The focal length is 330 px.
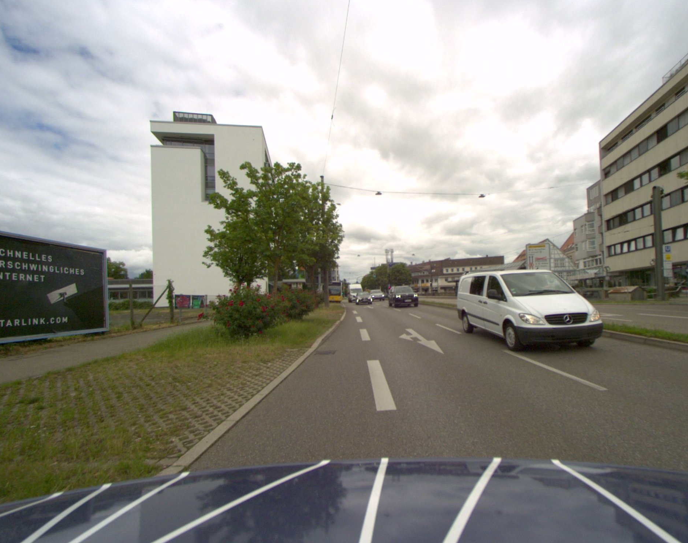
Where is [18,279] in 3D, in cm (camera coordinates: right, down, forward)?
(-846, 26, 999)

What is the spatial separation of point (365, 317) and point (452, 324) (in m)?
6.21

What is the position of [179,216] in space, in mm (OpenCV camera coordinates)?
(-20951, -6975, 47016)

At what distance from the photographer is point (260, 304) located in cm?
1016

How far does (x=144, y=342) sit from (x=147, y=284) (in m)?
54.3

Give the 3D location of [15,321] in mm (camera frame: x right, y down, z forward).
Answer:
(-8441, 1348, 9802)

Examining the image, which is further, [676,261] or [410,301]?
[676,261]

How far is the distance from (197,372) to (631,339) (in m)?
9.74

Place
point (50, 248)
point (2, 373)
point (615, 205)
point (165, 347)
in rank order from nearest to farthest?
point (2, 373) → point (165, 347) → point (50, 248) → point (615, 205)

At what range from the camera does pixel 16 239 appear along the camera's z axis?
32.8 ft

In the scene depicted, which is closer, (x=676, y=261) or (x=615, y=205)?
(x=676, y=261)

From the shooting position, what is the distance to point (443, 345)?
9.08 metres

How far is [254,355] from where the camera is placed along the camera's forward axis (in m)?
8.29

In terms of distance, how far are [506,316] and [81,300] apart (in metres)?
12.8

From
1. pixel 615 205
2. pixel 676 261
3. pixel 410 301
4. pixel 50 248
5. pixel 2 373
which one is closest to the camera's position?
pixel 2 373

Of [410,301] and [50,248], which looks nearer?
[50,248]

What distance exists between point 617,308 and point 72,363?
86.5ft

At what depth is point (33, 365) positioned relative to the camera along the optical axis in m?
8.74

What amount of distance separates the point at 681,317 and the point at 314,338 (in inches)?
642

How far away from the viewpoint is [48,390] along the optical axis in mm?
6388

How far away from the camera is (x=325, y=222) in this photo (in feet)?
81.3

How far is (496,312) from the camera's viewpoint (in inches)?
305

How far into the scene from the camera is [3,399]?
6.02 meters
